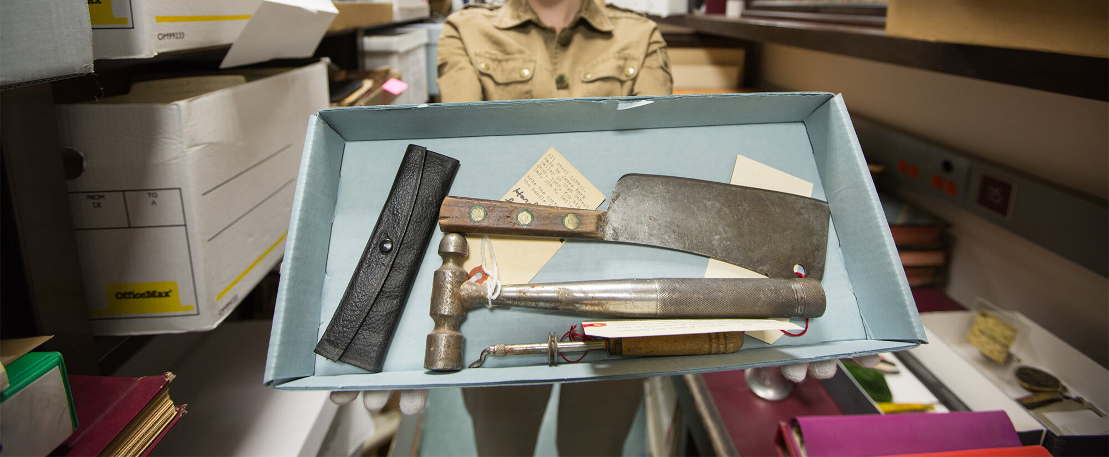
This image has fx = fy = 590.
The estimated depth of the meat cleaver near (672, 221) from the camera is 48.0 centimeters.
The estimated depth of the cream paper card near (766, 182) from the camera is 49.9 centimeters.
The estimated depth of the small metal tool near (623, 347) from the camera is 45.0 centimeters.
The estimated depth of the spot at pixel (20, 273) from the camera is 39.3 centimeters.
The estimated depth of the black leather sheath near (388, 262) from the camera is 45.7 centimeters.
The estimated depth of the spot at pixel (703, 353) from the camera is 45.1 centimeters.
